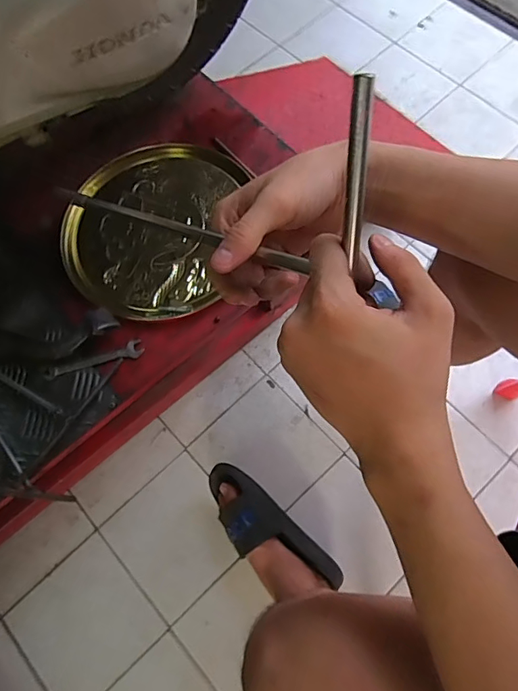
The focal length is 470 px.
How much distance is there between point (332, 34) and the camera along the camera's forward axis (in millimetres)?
1173

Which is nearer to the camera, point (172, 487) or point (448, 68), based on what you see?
point (172, 487)

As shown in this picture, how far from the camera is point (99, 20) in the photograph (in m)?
0.37

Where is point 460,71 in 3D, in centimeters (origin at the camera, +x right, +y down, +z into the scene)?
(46.0, -62.5, 107.9)

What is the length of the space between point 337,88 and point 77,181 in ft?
2.26

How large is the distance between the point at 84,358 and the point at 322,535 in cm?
46.3

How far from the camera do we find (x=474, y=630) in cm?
21.6

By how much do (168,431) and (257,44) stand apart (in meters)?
0.97

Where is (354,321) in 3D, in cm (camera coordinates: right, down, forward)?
(4.7, -1.2, 23.2)

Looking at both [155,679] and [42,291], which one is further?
[155,679]

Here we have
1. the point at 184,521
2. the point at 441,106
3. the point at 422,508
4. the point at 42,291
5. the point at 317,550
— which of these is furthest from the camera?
the point at 441,106

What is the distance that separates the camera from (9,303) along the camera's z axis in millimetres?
616

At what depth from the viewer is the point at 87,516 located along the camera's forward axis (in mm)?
829

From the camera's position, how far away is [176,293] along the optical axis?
59.1cm

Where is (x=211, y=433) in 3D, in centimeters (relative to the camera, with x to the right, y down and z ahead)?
(-8.7, 16.1, 86.4)

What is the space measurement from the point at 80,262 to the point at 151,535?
0.47 metres

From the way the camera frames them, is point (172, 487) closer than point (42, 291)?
No

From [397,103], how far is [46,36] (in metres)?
0.91

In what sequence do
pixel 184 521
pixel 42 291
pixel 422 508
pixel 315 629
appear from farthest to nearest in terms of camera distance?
pixel 184 521
pixel 42 291
pixel 315 629
pixel 422 508

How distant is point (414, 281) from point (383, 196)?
0.10 m

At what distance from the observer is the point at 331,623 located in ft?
0.91

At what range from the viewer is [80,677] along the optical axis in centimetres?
74.9

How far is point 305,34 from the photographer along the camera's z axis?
1176 mm
